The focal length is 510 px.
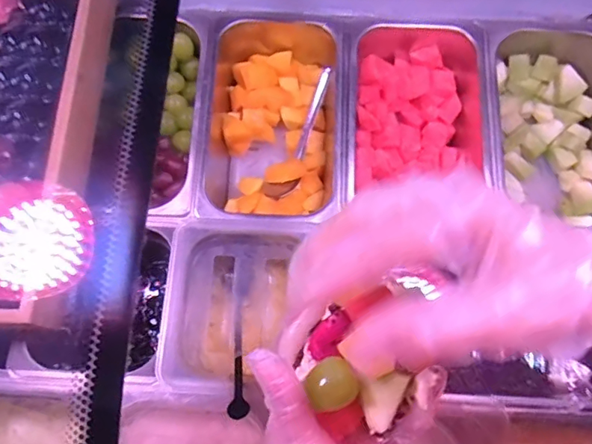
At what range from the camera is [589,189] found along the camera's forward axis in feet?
2.01

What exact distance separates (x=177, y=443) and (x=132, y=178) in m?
0.26

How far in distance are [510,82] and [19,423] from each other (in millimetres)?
695

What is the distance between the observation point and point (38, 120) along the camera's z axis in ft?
1.77

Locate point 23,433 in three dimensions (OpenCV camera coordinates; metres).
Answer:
(-0.292, 0.226, 0.545)

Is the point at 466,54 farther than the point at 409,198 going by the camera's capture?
Yes

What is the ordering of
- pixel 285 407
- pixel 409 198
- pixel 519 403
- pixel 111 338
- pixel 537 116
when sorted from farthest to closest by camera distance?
pixel 537 116 > pixel 519 403 > pixel 111 338 > pixel 285 407 > pixel 409 198

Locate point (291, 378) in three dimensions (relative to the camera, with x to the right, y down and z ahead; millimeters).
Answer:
(-3, 85, 276)

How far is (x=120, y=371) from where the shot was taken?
0.35m

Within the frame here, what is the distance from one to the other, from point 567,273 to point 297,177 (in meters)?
0.41

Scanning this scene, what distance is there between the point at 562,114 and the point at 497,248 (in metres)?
0.50

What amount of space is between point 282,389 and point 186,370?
25.0 cm

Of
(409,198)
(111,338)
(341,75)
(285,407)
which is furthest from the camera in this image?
(341,75)

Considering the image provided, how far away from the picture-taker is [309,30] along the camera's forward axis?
2.069 ft

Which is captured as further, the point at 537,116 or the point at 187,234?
the point at 537,116

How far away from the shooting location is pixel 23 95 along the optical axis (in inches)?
21.24

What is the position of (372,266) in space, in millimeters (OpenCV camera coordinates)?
(35, 20, 233)

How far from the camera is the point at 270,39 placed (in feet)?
2.10

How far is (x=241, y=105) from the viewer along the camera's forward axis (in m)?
0.62

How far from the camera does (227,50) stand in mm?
627

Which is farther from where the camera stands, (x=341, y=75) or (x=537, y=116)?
(x=537, y=116)

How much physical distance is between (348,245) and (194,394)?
0.31 m

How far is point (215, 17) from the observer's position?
0.61m
